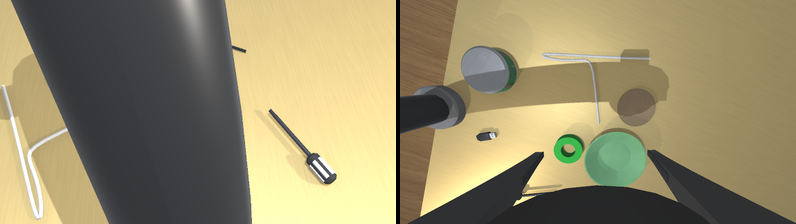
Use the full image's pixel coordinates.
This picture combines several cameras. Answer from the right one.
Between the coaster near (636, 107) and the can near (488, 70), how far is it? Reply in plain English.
Straight line: 30cm.
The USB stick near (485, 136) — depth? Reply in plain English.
Roughly 31cm.
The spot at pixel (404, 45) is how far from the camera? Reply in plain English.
Roughly 108cm from the viewpoint.
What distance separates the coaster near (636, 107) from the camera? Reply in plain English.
The depth is 31cm.
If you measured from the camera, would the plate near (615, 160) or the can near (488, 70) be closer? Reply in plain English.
Going with the can.
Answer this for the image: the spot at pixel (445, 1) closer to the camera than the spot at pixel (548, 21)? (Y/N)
N
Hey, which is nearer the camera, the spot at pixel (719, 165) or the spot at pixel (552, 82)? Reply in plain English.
That would be the spot at pixel (552, 82).
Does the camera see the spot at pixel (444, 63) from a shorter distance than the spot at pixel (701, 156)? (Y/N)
N
